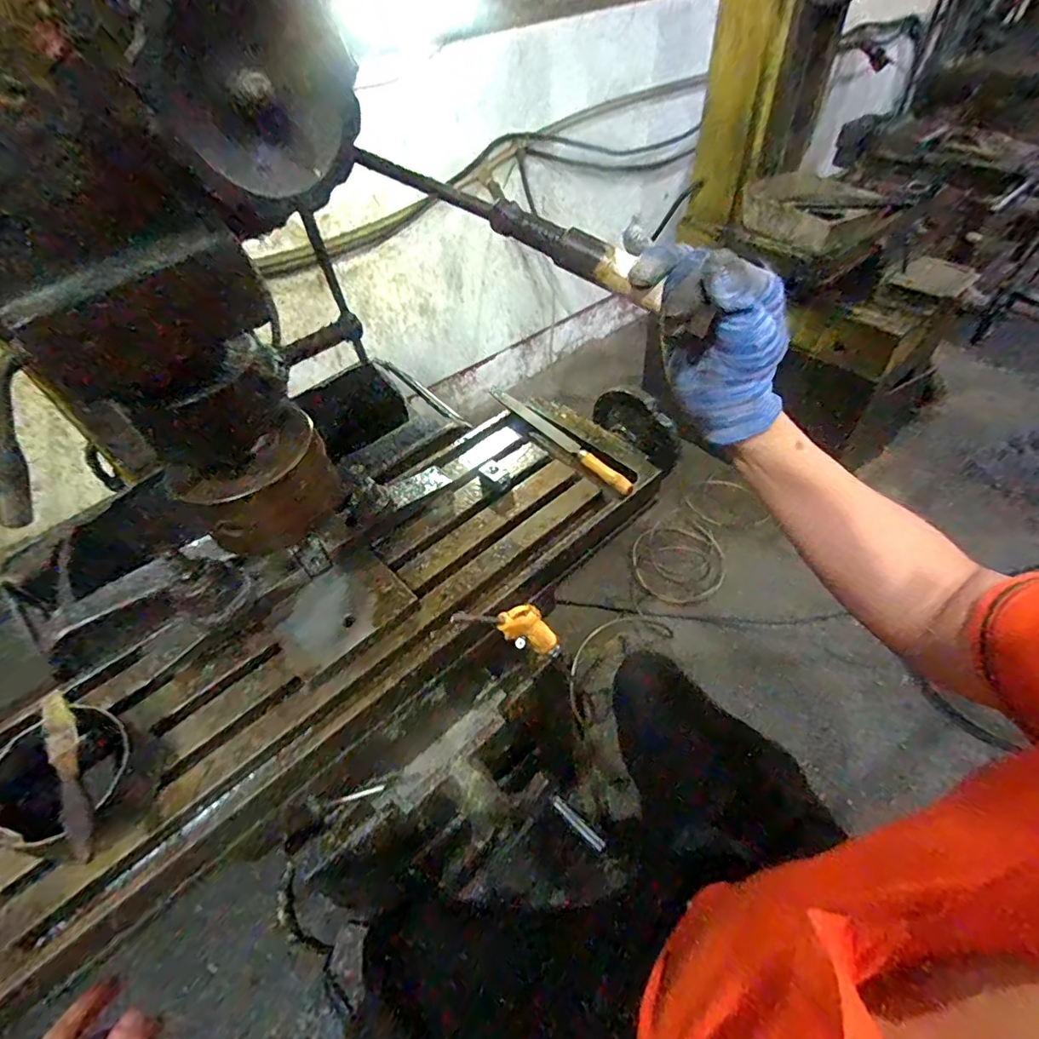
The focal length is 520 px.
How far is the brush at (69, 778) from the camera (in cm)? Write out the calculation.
Edge pixels: (52, 691), (83, 863)
Actual size parallel to the image plane ≈ 14.0 cm
Apparent size = √((83 − 52)² + (863 − 691)²) = 175 px
Depth = focal length × actual size ÷ apparent size = 520 × 14.0 ÷ 175 = 41.6 cm
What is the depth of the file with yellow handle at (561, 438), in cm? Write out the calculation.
Edge pixels: (490, 392), (631, 494)
Actual size parallel to the image plane ≈ 23.4 cm
Apparent size = √((631 − 490)² + (494 − 392)²) = 174 px
Depth = focal length × actual size ÷ apparent size = 520 × 23.4 ÷ 174 = 69.9 cm
